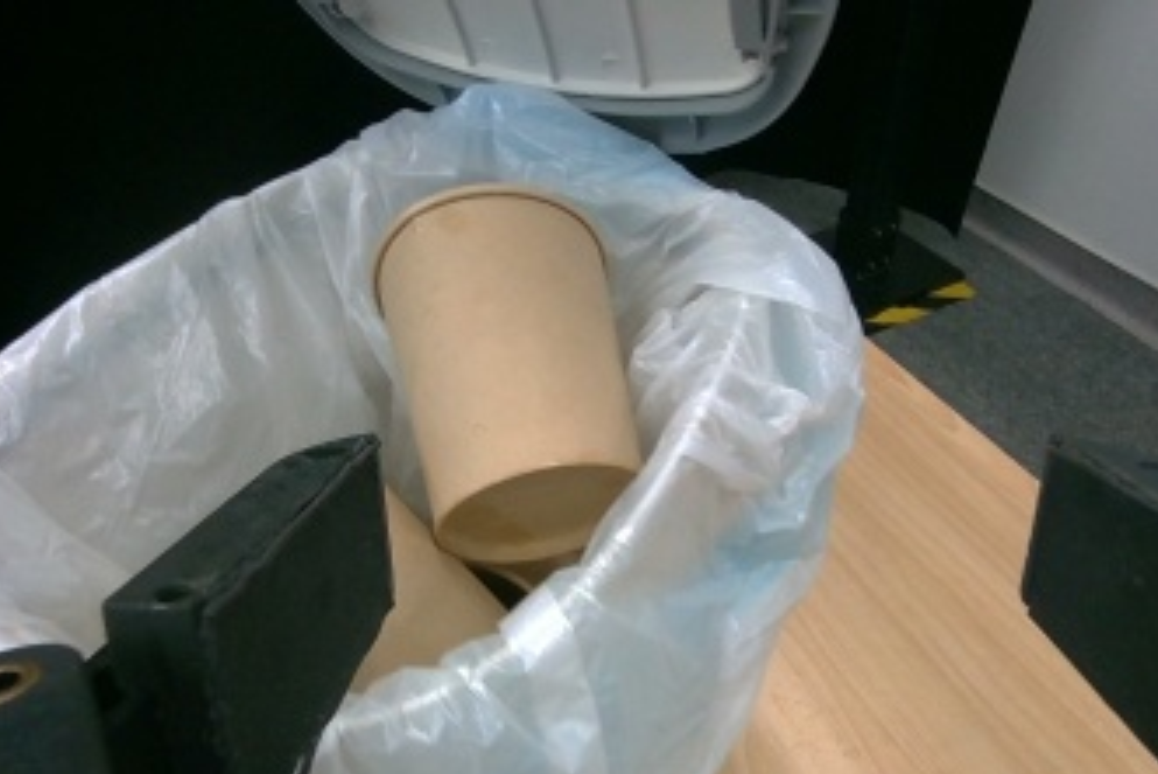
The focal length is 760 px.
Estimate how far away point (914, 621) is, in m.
0.398
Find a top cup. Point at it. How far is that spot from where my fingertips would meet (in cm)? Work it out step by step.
Where the fingertips would meet: pixel (701, 464), depth ≈ 11.2 cm
Top cup: pixel (505, 369), depth ≈ 17.8 cm
Forward = object depth - fingertip depth = 17.8 - 11.2 = 6.6 cm
Right of the fingertips ≈ -4.1 cm
Down from the fingertips ≈ -1.8 cm
Total distance = √(forward² + right² + down²) = √(6.6² + (-4.1)² + (-1.8)²) = 8.0 cm
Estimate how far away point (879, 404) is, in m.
0.511
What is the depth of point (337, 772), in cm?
12.7
